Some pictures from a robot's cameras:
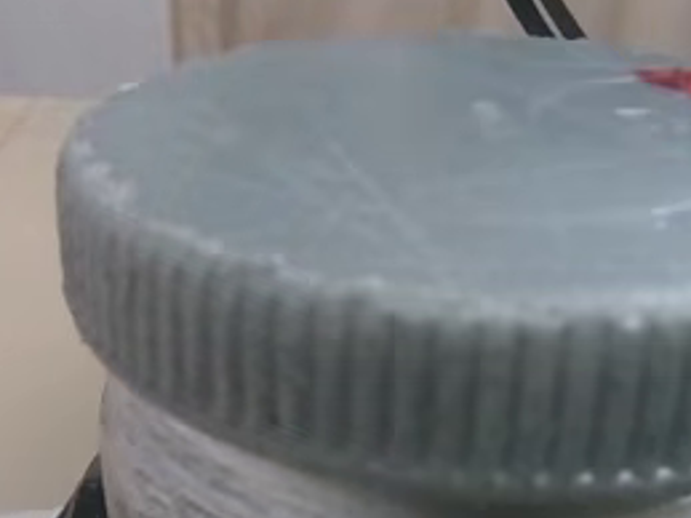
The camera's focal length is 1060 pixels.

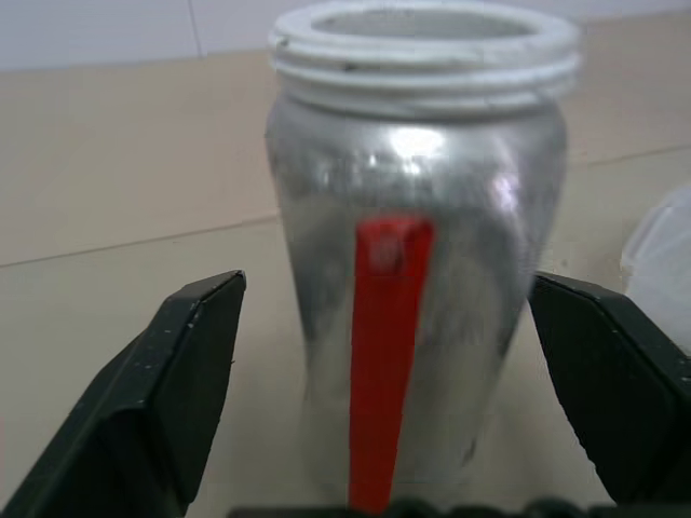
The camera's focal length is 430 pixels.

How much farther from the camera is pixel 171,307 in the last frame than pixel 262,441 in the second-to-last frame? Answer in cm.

2.0 cm

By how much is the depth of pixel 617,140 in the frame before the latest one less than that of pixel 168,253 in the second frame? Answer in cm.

14.4 cm

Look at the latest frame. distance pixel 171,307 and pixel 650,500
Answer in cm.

8.0 cm

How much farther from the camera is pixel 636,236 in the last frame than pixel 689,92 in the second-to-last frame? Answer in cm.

11.2 cm

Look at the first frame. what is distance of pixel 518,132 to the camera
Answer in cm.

6.5 cm

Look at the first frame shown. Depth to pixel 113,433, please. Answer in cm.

6.1 cm

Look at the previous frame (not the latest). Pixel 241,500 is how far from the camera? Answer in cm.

5.4 cm

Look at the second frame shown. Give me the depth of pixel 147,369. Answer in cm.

6.1 cm

